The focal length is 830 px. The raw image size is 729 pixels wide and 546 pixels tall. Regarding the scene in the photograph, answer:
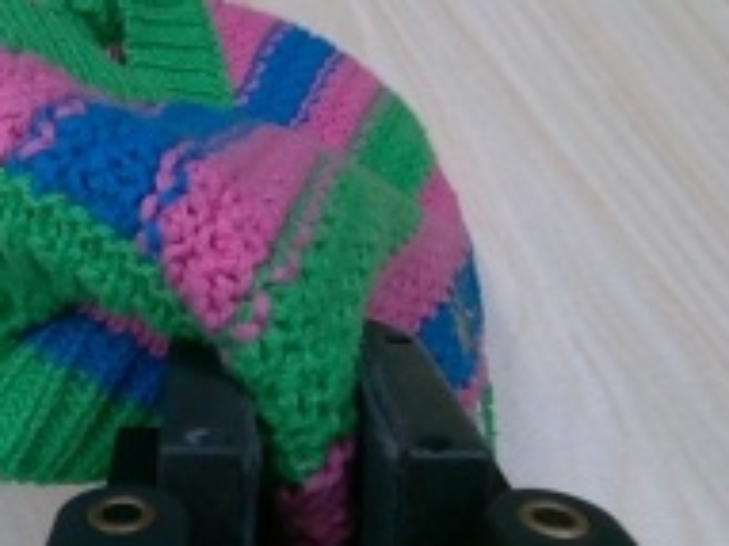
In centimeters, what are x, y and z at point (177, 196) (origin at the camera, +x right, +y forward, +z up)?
(-1.9, 8.2, 0.8)

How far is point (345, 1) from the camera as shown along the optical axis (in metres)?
0.255

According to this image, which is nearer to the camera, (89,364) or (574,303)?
(89,364)

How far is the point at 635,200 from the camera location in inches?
9.35

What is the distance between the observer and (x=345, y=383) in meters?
0.084

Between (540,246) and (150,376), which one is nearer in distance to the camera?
(150,376)

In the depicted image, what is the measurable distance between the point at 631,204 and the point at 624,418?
0.199 feet

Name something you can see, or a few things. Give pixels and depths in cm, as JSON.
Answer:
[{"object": "sock", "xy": [200, 208], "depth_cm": 8.1}]

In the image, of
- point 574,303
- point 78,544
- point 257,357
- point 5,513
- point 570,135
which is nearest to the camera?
point 78,544

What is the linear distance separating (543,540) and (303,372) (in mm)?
26

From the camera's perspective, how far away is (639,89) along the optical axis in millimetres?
256

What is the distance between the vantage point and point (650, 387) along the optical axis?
212mm

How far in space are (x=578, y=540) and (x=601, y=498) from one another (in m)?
0.137

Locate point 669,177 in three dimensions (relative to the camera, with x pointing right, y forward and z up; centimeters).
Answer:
(8.0, 24.3, 2.5)

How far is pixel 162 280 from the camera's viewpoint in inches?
3.25

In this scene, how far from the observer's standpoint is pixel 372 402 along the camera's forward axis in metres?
0.080

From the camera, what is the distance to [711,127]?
0.831ft

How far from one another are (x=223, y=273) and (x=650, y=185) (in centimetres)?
18.5
